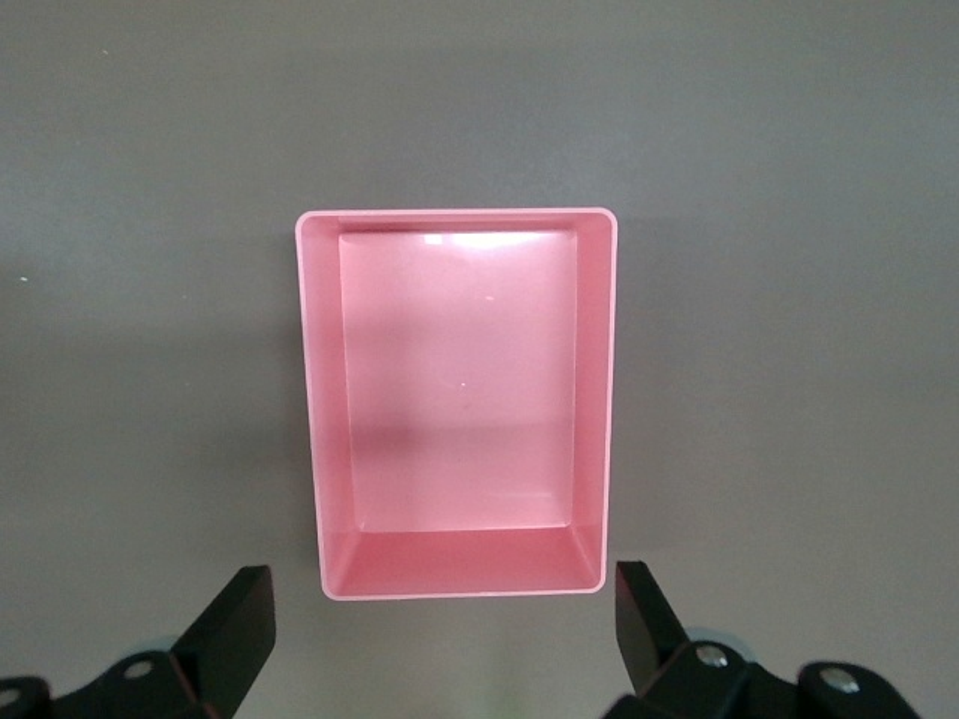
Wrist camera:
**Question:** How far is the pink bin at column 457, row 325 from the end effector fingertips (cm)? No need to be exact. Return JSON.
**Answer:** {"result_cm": 39}

